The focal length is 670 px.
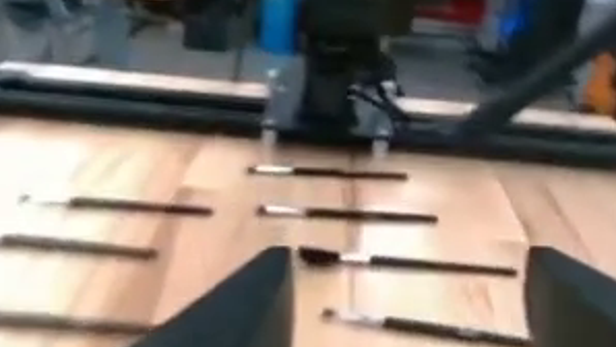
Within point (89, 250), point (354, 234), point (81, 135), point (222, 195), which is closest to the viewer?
point (89, 250)

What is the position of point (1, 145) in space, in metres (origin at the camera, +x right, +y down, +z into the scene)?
(-0.264, -0.024, 0.594)

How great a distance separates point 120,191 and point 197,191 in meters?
0.058

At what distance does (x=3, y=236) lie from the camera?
18.02 inches

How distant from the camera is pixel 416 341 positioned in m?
0.381

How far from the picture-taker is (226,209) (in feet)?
1.685

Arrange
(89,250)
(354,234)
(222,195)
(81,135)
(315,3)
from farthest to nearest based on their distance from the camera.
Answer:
(81,135), (315,3), (222,195), (354,234), (89,250)

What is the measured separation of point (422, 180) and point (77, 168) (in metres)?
0.292

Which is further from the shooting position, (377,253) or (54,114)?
(54,114)

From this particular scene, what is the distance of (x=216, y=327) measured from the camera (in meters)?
0.077

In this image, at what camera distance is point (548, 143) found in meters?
0.651

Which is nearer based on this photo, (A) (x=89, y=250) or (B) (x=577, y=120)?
(A) (x=89, y=250)

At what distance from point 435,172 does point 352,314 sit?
24.0cm

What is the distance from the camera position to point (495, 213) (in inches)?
21.21

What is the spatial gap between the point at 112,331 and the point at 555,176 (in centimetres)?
43.1

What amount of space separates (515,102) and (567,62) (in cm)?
5.9

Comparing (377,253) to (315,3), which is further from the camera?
(315,3)

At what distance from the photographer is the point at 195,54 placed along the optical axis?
2195 millimetres

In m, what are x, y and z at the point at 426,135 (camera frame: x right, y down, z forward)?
(0.116, -0.037, 0.645)

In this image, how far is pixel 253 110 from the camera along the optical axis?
0.685 metres

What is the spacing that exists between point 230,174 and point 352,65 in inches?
6.45

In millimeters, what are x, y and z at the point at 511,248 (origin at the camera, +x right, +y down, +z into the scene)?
(152, 56, 489)

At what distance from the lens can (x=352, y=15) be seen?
585 mm
